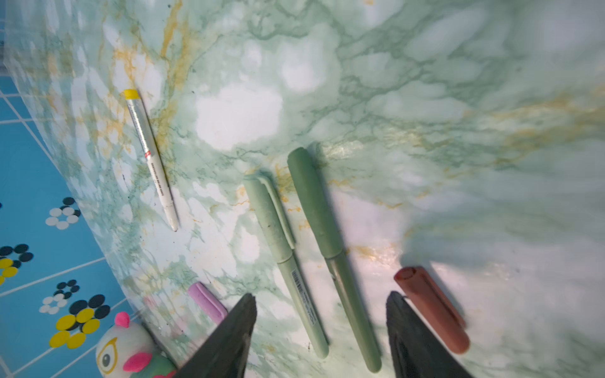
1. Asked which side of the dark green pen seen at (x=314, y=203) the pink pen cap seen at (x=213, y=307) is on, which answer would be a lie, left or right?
Right
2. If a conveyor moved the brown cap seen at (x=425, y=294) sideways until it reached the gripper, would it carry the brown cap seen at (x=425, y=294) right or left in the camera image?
Left
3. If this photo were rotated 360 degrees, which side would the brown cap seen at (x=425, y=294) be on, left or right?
Right
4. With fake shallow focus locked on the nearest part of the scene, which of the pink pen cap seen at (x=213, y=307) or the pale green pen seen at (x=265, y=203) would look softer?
The pink pen cap
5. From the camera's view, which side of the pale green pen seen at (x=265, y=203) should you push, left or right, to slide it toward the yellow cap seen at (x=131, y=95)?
Right
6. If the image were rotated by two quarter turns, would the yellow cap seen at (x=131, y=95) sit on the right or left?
Right
